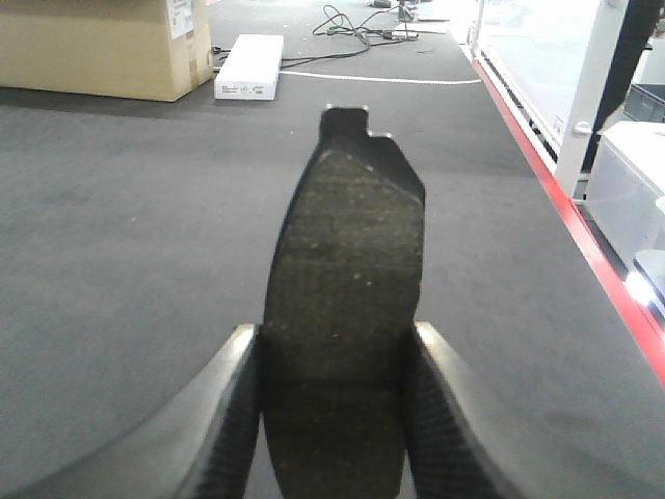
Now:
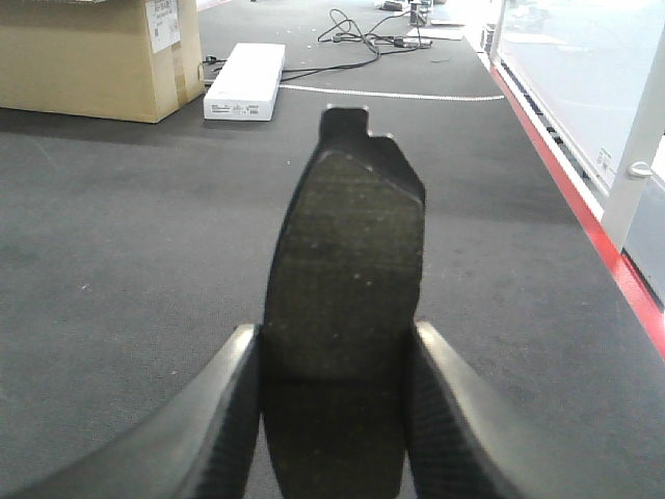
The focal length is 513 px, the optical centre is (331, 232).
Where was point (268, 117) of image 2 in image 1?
[272, 97]
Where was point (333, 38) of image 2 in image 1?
[326, 32]
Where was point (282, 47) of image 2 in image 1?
[281, 38]
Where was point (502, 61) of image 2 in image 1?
[482, 52]
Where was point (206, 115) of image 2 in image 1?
[216, 95]
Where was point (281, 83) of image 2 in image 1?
[281, 70]
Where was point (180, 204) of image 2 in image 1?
[202, 162]
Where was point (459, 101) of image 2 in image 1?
[441, 84]
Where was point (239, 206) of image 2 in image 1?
[252, 164]
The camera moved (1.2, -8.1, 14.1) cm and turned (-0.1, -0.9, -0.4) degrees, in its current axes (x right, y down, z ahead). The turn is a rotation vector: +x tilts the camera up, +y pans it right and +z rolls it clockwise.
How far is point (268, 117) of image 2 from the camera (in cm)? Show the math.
In image 1: (272, 97)
Lens distortion: small
With the camera's turn undone = (272, 97) rotated by (0.1, 0.9, 0.4) degrees = (281, 96)
Parallax in y = 96 - 117 = -21 px
Pixels from centre = 96 - 232 = -136 px
Depth = (focal length · move down - pixels from centre · move ahead) / parallax = (513 · (-8.1) - (-136) · 14.1) / (-21) = (-4155.3 - (-1917.6)) / (-21) = -2237.7 / (-21) = 106.6 cm
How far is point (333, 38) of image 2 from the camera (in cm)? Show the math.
In image 1: (326, 32)
Lens distortion: small
With the camera's turn undone = (326, 32) rotated by (0.1, 0.9, 0.4) degrees = (335, 31)
Parallax in y = 31 - 38 = -7 px, too small to triangulate
Estimated depth ≈ 184.9 cm
